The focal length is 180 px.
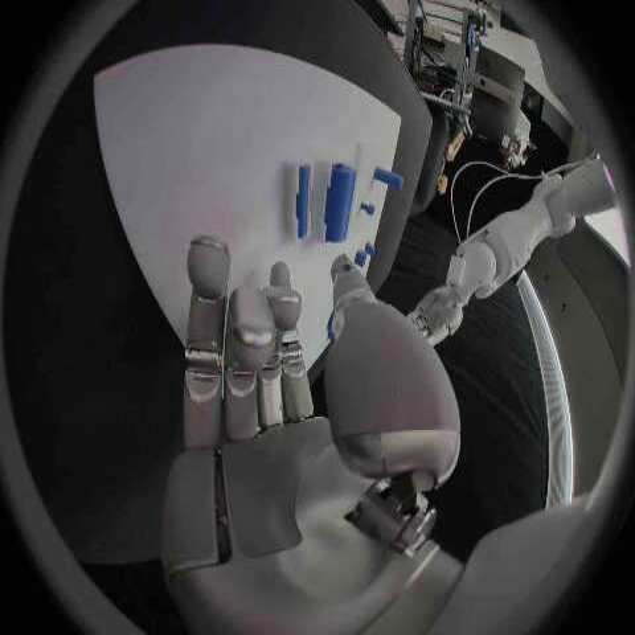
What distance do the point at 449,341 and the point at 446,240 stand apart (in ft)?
5.706

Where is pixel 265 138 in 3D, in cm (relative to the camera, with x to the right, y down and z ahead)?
(-3.1, -9.3, 9.1)

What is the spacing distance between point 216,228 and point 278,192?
5.3cm

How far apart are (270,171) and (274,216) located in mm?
30

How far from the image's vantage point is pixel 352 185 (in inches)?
5.49

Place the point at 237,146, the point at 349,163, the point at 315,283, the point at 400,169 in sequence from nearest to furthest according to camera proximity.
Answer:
the point at 237,146 → the point at 349,163 → the point at 315,283 → the point at 400,169

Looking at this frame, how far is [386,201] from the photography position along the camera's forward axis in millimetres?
342

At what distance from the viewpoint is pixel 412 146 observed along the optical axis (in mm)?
318

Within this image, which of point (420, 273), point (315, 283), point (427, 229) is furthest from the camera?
point (427, 229)

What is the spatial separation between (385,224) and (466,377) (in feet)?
3.418

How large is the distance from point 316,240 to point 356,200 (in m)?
0.079

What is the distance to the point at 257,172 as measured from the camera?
0.101 m

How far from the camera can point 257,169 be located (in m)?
0.099

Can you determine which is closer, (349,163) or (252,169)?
(252,169)

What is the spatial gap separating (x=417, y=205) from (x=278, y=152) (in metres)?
1.491

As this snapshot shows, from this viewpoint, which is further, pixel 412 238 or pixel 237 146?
pixel 412 238

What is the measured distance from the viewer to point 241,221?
11.0cm

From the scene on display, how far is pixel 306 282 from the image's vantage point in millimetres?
210

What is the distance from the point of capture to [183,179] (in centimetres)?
6.8

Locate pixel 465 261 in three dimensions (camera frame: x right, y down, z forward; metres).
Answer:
(0.307, -0.090, 0.274)

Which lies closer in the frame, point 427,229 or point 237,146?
point 237,146

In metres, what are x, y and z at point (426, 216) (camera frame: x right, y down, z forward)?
(1.917, -1.361, 2.447)

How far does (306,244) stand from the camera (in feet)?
0.580
